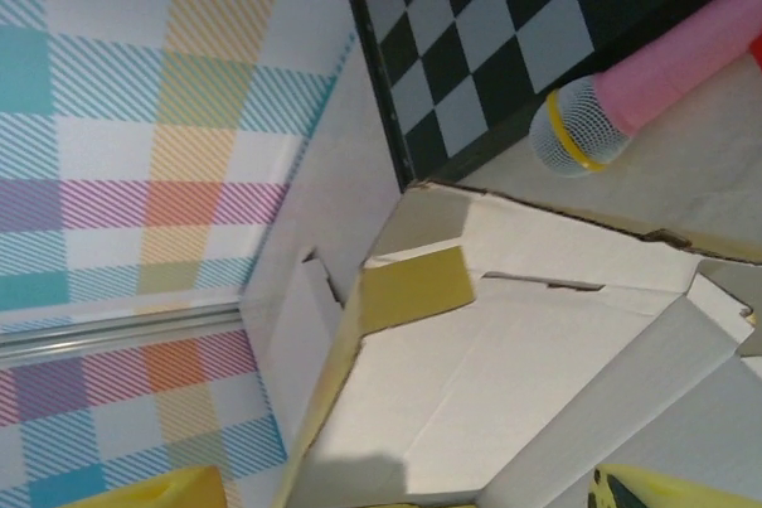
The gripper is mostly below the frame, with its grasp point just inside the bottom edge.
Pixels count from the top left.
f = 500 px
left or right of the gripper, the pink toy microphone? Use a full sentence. The lateral correction needed for the pink toy microphone is to the right.
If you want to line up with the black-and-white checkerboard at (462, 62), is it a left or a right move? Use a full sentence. Aligning the TCP with the black-and-white checkerboard requires a shift to the right.
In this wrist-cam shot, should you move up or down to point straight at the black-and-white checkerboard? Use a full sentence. In my own camera frame, to point at the black-and-white checkerboard I have to go up.
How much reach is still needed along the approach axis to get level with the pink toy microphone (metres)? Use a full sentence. The axial distance from the jaws to the pink toy microphone is 0.202 metres.
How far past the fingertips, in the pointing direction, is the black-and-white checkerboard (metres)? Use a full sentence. Depth-wise, along the approach, the black-and-white checkerboard lies in front of the fingers by 0.294 metres.
